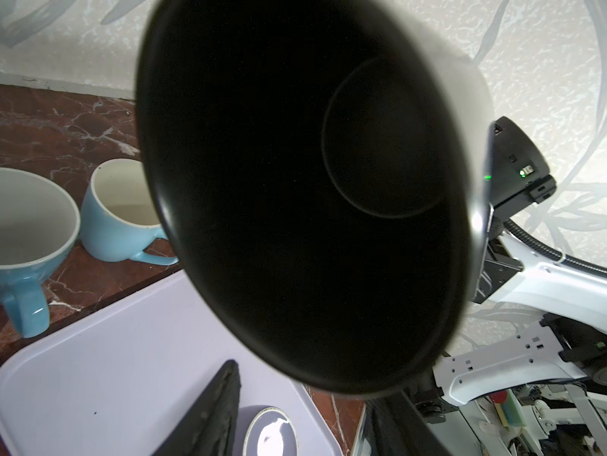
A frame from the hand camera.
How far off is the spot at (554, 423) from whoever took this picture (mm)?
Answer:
1061 mm
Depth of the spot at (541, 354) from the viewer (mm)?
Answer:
370 mm
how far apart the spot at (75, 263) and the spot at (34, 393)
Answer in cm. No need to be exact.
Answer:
12 cm
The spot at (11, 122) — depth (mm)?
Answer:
314 mm
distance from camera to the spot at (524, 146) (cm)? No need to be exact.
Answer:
19 cm
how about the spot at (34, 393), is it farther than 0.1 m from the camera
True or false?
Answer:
true
